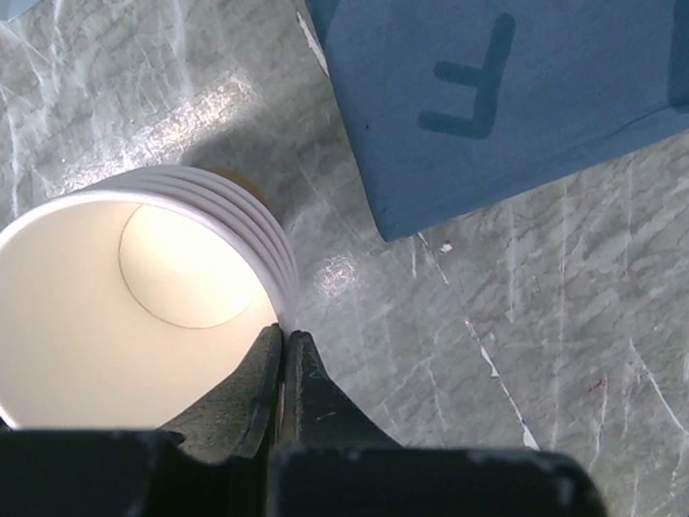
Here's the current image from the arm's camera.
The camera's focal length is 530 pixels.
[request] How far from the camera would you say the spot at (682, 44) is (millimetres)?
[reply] 266 millimetres
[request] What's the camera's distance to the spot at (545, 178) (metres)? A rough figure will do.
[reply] 0.28 metres
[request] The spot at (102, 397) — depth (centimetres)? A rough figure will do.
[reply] 17 centimetres
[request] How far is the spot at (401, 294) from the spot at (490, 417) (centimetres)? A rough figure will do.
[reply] 10 centimetres
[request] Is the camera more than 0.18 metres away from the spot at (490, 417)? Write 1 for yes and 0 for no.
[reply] 1
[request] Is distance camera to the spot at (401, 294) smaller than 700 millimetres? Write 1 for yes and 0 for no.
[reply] 1
